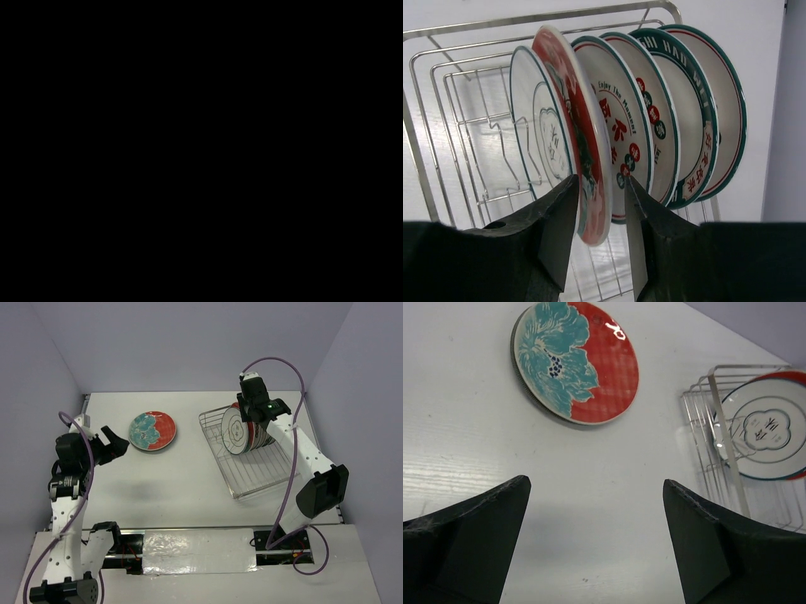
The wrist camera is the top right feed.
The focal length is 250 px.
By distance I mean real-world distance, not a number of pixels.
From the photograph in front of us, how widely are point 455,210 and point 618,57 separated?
30.9 centimetres

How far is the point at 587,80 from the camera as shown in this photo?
0.163 m

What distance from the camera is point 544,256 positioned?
8.0 cm

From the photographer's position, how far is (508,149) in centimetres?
35.2

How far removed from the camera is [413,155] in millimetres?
232

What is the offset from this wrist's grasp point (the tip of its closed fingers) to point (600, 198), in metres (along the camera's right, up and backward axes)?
(-0.001, -0.016, -0.025)

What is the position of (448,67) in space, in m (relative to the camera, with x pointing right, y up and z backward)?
(-0.220, 0.112, -0.333)

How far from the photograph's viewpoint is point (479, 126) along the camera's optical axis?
343 millimetres

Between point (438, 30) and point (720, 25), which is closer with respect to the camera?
point (438, 30)

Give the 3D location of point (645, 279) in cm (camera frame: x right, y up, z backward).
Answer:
(0.9, -3.5, -6.6)

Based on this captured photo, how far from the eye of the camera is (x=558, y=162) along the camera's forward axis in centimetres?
25.9

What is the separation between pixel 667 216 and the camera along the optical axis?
0.085 metres

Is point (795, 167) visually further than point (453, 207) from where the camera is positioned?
Yes

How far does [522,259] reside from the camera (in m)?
0.061

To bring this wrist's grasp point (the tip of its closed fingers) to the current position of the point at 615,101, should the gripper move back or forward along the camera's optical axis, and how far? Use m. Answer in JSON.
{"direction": "forward", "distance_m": 0.098}

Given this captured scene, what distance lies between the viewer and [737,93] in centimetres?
20.3

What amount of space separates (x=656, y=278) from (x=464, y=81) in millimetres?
370

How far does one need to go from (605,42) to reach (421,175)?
0.700 feet

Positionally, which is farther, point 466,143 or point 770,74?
point 770,74

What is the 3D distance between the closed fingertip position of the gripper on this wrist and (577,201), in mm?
18

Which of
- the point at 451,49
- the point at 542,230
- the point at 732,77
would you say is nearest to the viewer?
the point at 542,230

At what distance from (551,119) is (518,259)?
0.202 m

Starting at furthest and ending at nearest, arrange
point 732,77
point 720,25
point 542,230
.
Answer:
1. point 720,25
2. point 732,77
3. point 542,230

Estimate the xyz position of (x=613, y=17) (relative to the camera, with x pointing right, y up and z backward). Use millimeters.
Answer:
(6, 204, -379)

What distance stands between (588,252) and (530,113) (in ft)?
0.749

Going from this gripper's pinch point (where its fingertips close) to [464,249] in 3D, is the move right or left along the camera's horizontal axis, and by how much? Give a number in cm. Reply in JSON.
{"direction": "left", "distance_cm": 1.9}

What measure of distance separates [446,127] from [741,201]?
48.5 centimetres
